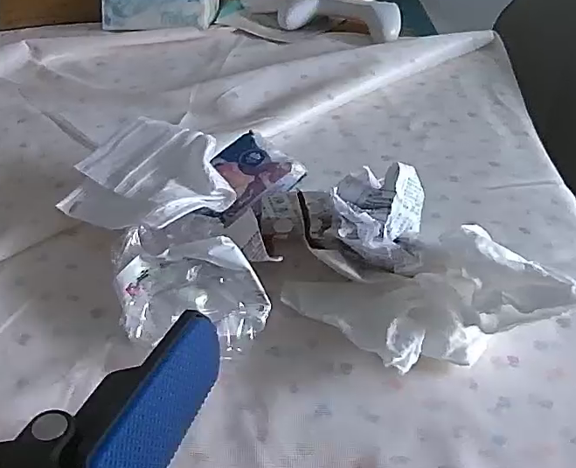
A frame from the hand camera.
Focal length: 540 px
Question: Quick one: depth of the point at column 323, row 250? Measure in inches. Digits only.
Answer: 11.1

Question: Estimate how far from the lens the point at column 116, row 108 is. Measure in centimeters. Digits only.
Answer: 45.8

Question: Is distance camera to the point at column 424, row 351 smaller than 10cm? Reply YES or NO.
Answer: NO.

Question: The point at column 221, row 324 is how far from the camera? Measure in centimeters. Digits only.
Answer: 26.6

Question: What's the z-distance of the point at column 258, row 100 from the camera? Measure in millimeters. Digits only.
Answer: 461

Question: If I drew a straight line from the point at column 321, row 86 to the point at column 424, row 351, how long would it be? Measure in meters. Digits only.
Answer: 0.284

